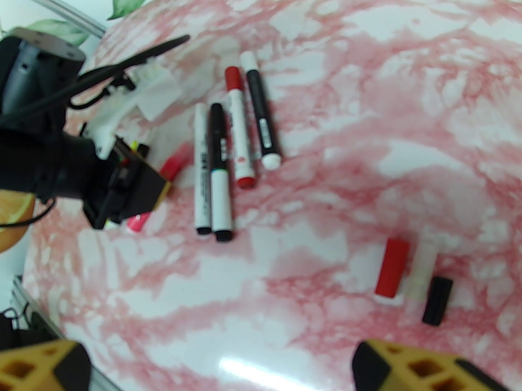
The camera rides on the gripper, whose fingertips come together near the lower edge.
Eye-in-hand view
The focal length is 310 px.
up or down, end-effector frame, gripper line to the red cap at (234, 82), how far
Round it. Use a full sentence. In the end effector frame, the vertical misalignment between the approach axis and the red cap at (234, 82) is 7 cm up.
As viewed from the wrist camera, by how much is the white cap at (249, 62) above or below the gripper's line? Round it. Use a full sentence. In the wrist view, the vertical jog that puts the tool tip in line with the white cap at (249, 62) is 9 cm up.
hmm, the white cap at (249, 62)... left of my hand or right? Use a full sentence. Measured against the claw, the white cap at (249, 62) lies right.
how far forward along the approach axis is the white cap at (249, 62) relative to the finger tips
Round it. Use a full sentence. The gripper's remaining advance to be level with the white cap at (249, 62) is 28 cm.
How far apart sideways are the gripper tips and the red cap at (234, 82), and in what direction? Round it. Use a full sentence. The TCP must translate sideways to align with the red cap at (234, 82), by 1 cm right.
